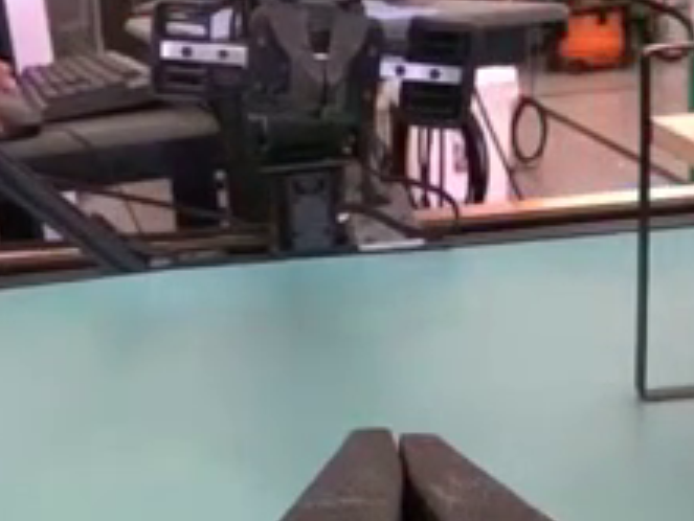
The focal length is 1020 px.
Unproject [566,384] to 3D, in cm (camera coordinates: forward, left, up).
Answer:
(57.0, -12.2, -7.0)

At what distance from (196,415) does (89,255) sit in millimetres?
286

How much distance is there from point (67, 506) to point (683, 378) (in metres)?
0.339

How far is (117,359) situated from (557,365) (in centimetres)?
27.5

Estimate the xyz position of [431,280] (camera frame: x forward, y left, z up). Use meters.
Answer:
(0.751, -0.061, -0.016)

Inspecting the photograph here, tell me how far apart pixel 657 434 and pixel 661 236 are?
1.117ft

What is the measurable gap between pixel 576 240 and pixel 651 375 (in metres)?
0.261

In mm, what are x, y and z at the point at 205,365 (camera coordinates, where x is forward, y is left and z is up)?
(624, 89, -66)

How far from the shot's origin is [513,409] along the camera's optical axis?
0.544 metres

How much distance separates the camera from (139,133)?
122.1 centimetres

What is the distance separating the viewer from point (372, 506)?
83 mm

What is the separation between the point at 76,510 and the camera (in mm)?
468

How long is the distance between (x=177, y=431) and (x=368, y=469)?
1.524ft

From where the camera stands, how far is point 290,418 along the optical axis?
1.792 ft

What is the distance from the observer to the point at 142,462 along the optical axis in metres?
0.508

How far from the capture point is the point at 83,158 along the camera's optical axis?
3.841ft

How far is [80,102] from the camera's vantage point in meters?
1.330

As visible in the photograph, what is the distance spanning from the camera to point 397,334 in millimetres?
655
